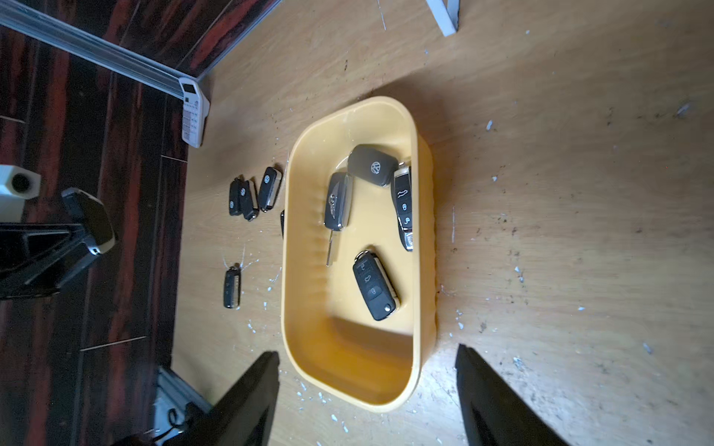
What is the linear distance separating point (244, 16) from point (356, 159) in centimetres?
48.8

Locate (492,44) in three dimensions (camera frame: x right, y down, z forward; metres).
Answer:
(0.119, -0.150, 0.226)

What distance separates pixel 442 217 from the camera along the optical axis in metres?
0.240

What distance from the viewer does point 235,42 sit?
1.862 feet

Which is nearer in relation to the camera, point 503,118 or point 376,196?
point 503,118

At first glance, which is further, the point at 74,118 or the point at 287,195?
the point at 74,118

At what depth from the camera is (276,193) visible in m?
0.414

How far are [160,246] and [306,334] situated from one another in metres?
0.641

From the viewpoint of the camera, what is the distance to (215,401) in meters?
0.483

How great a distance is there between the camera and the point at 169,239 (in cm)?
71.2

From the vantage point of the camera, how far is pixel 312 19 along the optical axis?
0.398 metres

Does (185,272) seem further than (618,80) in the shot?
Yes

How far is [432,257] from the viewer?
0.737 feet

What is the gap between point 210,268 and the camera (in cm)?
54.2

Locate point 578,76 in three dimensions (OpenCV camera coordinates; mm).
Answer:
(163, -102, 187)

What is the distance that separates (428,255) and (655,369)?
0.149 meters

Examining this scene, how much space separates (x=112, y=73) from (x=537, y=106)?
93.7 cm

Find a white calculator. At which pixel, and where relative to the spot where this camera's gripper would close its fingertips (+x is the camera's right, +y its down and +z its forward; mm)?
[192,112], offset (-432, -309, 541)
